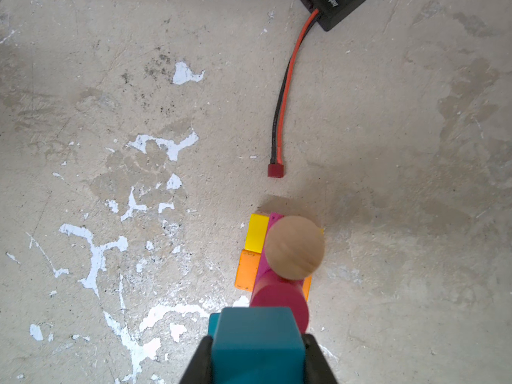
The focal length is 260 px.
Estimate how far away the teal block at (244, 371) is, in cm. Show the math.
Actual span ≈ 2.7 cm
Edges: (212, 371), (303, 371)
Apparent span = 303 - 212 = 91 px
Depth = focal length · actual span / apparent span = 260 · 2.7 / 91 = 7.7 cm
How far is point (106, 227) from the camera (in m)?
0.25
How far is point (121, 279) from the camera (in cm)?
24.3
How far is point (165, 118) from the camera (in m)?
0.25
